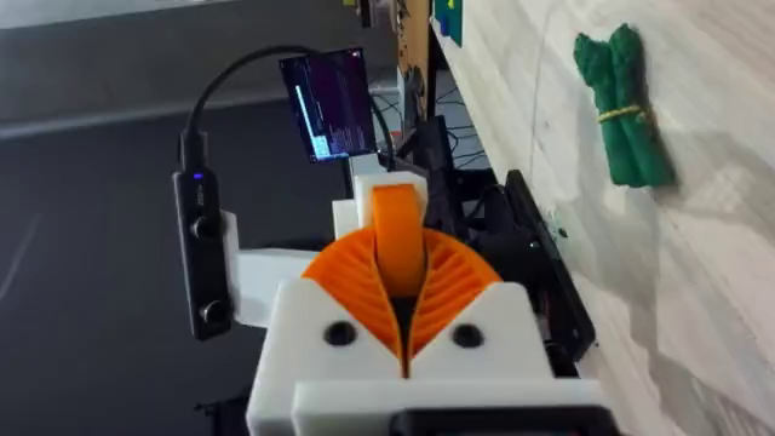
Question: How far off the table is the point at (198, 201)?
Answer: 29.6 cm

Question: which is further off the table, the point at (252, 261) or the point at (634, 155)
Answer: the point at (252, 261)

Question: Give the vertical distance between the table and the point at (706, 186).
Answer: 0.0 cm

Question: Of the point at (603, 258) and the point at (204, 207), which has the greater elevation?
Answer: the point at (204, 207)

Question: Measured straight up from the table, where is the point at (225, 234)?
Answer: 28.2 cm

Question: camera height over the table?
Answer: 17.7 cm

